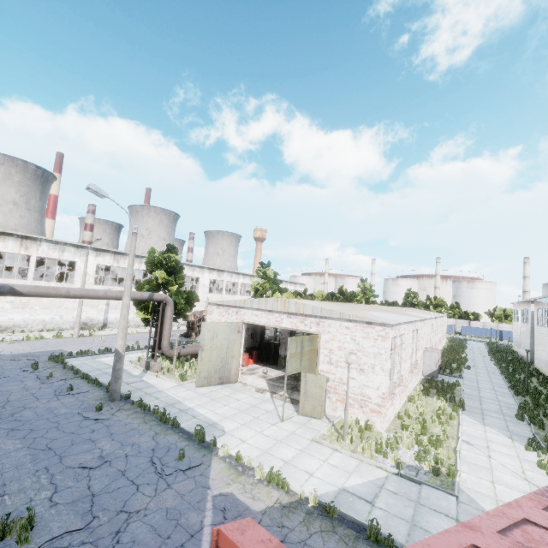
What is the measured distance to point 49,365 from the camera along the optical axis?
1845cm

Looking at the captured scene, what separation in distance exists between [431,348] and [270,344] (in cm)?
1507

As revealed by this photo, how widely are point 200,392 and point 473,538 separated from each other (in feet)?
47.8

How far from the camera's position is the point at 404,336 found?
16.6 metres

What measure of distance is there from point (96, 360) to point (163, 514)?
56.1ft

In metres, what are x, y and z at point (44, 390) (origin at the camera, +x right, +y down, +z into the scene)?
(-12.02, 6.06, 14.32)

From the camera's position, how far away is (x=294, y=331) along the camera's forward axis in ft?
96.6

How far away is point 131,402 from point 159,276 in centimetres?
946

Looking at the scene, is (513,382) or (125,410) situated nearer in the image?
(125,410)

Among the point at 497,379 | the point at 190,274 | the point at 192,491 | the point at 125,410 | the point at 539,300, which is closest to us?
the point at 192,491

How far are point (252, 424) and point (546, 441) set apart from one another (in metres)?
13.9

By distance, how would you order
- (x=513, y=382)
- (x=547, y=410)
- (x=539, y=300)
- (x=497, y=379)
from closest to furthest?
(x=547, y=410) → (x=513, y=382) → (x=497, y=379) → (x=539, y=300)

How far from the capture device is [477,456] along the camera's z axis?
11211mm

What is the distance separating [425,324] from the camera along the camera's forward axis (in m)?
25.1

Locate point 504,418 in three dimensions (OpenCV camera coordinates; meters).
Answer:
(13.18, 8.24, 15.65)

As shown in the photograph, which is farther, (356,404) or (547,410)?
(547,410)

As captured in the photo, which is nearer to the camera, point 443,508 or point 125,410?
point 443,508

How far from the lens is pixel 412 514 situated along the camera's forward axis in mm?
7805

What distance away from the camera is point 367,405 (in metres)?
13.1

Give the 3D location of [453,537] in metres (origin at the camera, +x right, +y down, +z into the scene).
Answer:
(2.14, 3.15, 3.28)

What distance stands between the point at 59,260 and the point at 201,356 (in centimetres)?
3995

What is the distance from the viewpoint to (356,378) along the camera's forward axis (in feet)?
44.6

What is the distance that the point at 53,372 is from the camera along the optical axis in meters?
17.2
